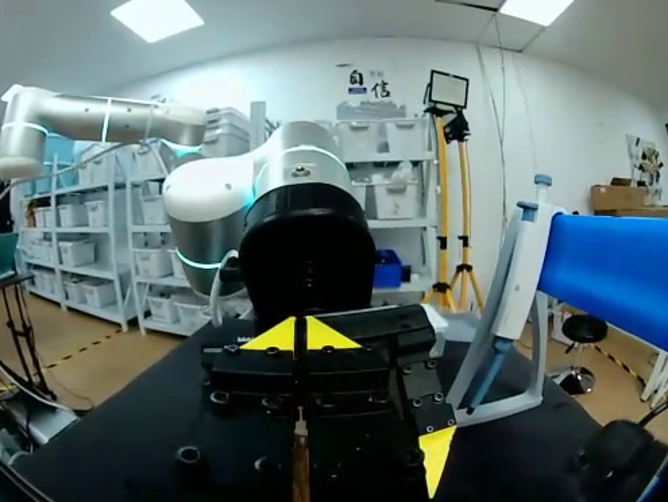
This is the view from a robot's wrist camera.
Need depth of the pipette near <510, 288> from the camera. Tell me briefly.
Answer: Measured from the camera, the pipette near <510, 288> is 210 mm away.
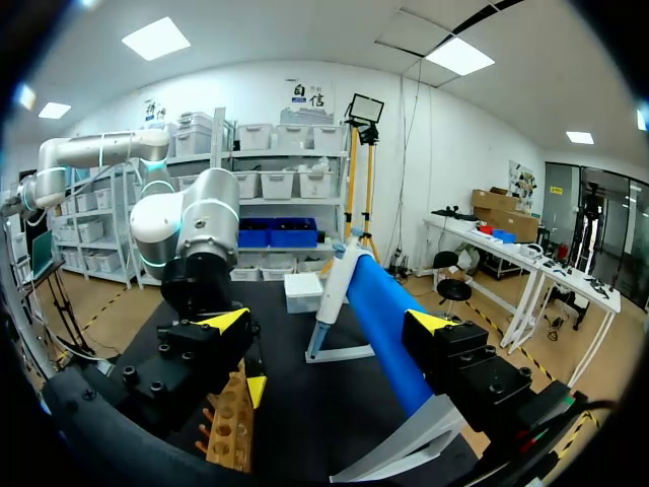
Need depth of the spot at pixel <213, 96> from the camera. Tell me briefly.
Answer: Measured from the camera, the spot at pixel <213, 96> is 1827 mm away.
